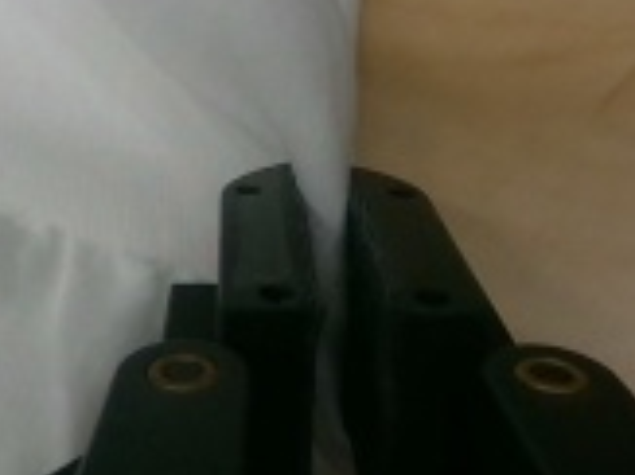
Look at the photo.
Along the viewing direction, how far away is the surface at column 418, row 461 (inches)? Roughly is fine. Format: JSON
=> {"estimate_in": 3}
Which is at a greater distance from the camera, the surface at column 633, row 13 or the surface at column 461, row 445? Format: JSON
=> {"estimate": "surface at column 633, row 13"}
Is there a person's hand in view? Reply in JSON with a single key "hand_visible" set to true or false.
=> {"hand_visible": false}
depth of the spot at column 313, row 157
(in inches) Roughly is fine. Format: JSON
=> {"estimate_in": 4}
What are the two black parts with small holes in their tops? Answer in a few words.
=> Your gripper's fingers
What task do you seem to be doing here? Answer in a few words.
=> Gripping or handling fabric
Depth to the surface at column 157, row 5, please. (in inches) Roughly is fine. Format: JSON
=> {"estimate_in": 5}
